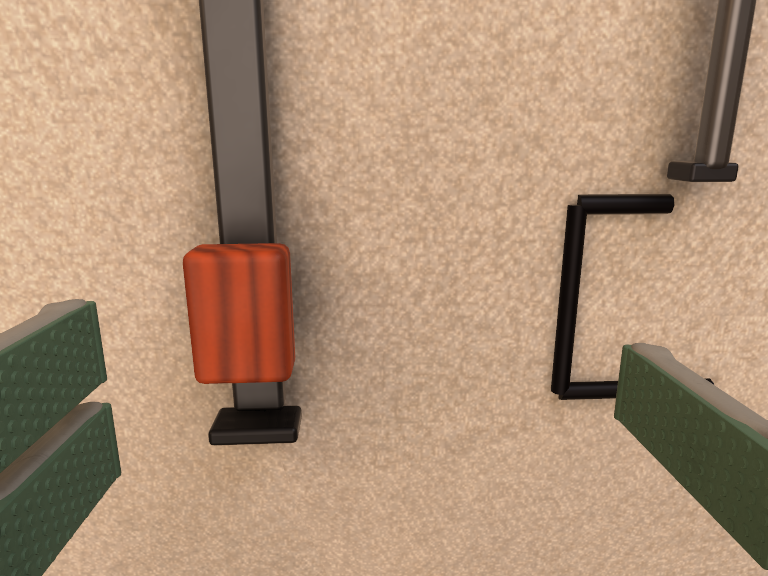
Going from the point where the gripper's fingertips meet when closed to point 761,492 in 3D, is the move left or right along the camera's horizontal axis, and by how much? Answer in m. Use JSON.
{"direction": "right", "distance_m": 0.087}

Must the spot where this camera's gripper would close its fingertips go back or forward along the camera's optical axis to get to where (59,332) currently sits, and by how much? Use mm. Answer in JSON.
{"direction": "back", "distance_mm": 30}

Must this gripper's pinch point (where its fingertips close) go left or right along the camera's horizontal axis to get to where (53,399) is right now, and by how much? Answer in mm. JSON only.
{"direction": "left", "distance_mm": 82}

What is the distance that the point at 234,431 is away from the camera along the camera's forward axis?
29.8 cm

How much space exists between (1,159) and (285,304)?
182mm

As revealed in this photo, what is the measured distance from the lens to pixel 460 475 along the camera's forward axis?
359 millimetres

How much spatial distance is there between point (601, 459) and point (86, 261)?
352mm

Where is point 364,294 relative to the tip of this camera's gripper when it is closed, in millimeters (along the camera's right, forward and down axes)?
(-7, 148, -28)

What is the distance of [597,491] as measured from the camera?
0.369 metres

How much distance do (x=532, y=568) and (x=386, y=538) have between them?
0.361 ft

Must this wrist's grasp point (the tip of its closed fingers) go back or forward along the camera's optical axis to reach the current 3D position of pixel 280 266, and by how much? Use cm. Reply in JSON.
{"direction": "forward", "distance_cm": 8.6}

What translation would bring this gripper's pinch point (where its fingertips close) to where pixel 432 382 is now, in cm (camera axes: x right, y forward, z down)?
(3.6, 16.6, 2.8)

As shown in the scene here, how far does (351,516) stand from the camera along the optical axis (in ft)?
1.195

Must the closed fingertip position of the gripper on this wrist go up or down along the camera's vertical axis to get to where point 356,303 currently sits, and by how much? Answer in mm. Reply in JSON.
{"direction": "up", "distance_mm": 22}

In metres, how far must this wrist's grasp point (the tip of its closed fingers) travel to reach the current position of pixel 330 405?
0.175

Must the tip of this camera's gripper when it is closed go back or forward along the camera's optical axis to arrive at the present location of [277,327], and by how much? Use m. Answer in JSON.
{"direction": "forward", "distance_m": 0.094}

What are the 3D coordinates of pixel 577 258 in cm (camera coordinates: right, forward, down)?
(11.5, 31.5, -1.7)

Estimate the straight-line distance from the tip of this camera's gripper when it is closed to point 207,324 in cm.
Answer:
12.4

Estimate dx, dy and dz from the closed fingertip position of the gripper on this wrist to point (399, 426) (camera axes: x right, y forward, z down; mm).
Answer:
(15, 174, 58)

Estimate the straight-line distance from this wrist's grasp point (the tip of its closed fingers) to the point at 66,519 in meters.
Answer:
0.092
